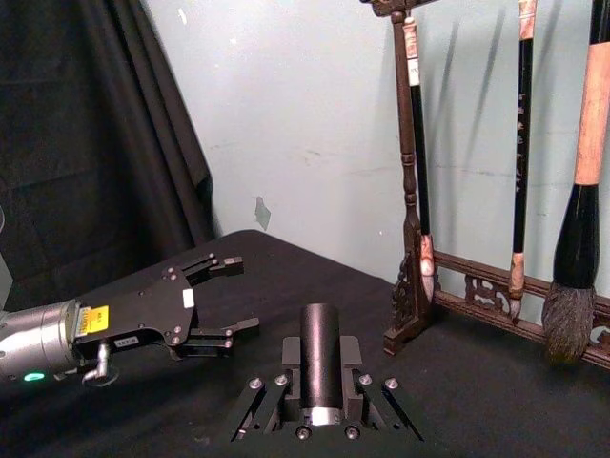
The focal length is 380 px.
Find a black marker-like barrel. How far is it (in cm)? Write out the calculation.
Location: (320, 338)
Edge pixels: (320, 303), (322, 406)
Size in pixels = sqrt((322 - 320)^2 + (406 - 303)^2) = 103 px
Physical size ≈ 3.9 cm
Distance from the camera = focal length * physical size / size in pixels = 380 * 3.9 / 103 = 14.4 cm
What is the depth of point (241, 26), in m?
0.605
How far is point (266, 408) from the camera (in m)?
0.117
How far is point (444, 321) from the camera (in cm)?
43.5
